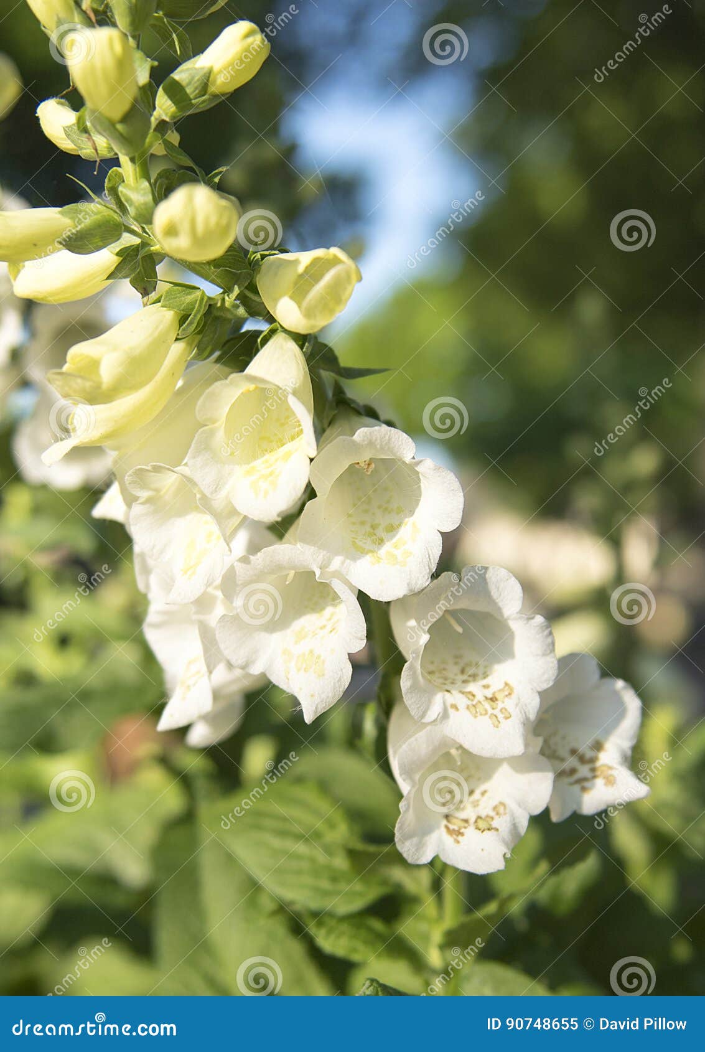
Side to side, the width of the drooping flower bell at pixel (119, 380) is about 2.2 centimeters.
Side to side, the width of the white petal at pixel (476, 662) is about 3.3 centimeters.
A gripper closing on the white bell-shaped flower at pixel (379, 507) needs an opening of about 3.6 centimeters.
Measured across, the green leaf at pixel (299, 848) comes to 2.9 centimeters.
